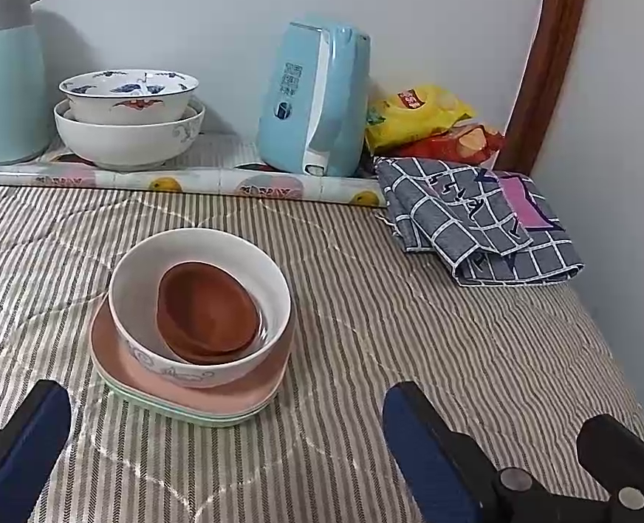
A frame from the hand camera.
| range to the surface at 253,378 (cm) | 29.5 |
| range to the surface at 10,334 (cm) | 30.7 |
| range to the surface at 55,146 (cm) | 54.6 |
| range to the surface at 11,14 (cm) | 39.5 |
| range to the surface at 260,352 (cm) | 27.6 |
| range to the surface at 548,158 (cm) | 77.1 |
